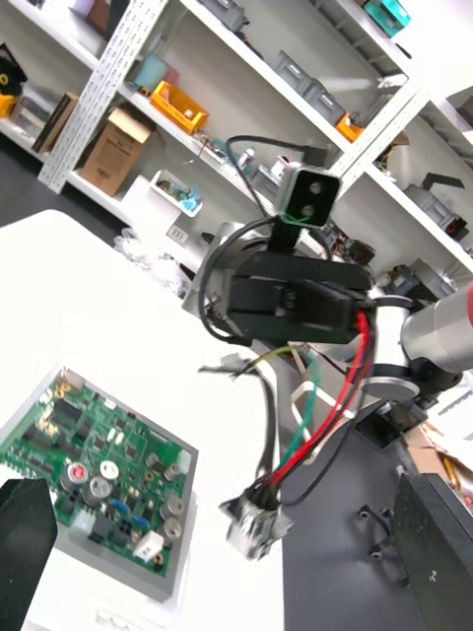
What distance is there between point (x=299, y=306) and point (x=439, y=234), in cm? It's about 255.5cm.
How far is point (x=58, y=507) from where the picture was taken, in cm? It's 31.4cm away.
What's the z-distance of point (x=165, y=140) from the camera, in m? Roughly 2.539m.
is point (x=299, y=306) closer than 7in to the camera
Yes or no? no
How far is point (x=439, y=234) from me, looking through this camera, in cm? It's 244.1cm away.
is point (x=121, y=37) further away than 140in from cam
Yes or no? no
